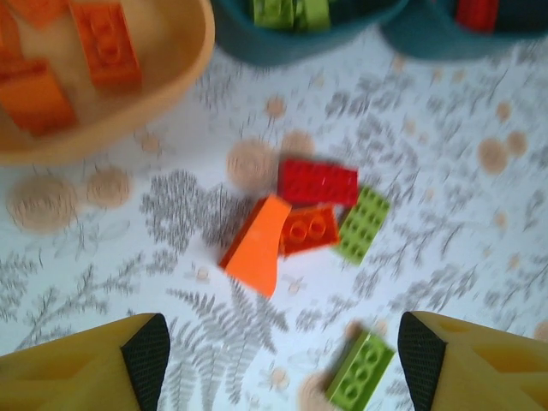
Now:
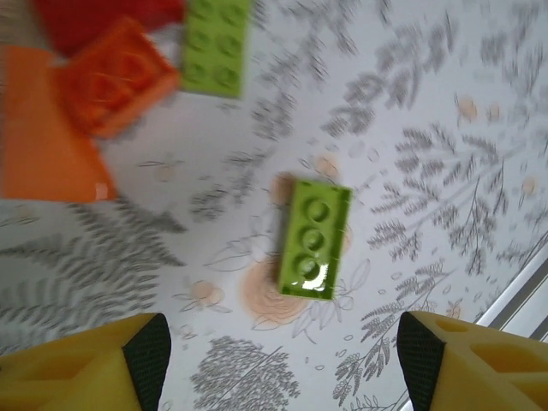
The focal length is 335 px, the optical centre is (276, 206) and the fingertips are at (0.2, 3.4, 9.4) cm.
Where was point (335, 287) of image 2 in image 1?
out of view
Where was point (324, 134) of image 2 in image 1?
[387, 307]
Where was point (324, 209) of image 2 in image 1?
[374, 356]
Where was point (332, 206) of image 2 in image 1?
[379, 356]
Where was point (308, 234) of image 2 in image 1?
[360, 368]
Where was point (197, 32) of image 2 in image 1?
[355, 222]
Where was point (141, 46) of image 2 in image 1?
[328, 219]
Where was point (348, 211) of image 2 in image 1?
[388, 365]
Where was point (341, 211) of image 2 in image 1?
[382, 361]
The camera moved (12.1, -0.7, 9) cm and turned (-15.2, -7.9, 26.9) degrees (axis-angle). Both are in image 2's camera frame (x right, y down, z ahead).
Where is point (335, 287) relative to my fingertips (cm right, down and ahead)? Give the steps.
In image 1: out of view, so can't triangulate
Depth ~ 18.4 cm
Right of the camera = (x - centre x) * depth / focal length = (335 - 276) * 18.4 / 335 = 3.2 cm
Down from the camera = (y - centre y) * depth / focal length = (287 - 206) * 18.4 / 335 = 4.4 cm
Offset = (right, down, depth) - fingertips = (3.2, 4.4, 18.4) - (0.2, 3.4, 9.4) = (3.0, 1.0, 9.0) cm
Between the fingers? no
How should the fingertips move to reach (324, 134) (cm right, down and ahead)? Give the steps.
In image 1: (387, 307)
Lens distortion: small
Corrected for the turn = (387, 307) rotated by (15.2, 7.9, -26.9) degrees = (451, 148)
Disparity in x = 451 - 324 = 127 px
Pixels from centre = 451 - 276 = 175 px
Depth = (focal length * move right - pixels from centre * move ahead) / disparity = (335 * 12.1 - 175 * 9) / 127 = (4053.5 - 1575) / 127 = 2478.5 / 127 = 19.5 cm
Right of the camera = (x - centre x) * depth / focal length = (324 - 276) * 19.5 / 335 = 2.8 cm
Down from the camera = (y - centre y) * depth / focal length = (134 - 206) * 19.5 / 335 = -4.2 cm
Offset = (right, down, depth) - fingertips = (2.8, -4.2, 19.5) - (0.2, 3.4, 9.4) = (2.6, -7.6, 10.1) cm
Between the fingers? no
